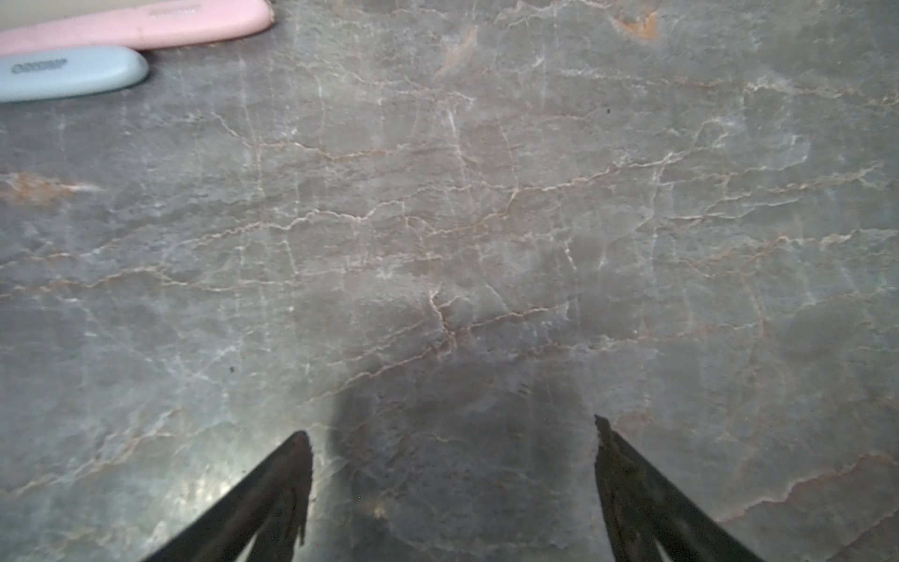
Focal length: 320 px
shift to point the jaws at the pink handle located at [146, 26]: left: 114 mm, up: 112 mm
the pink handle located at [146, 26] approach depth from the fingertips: 78 mm
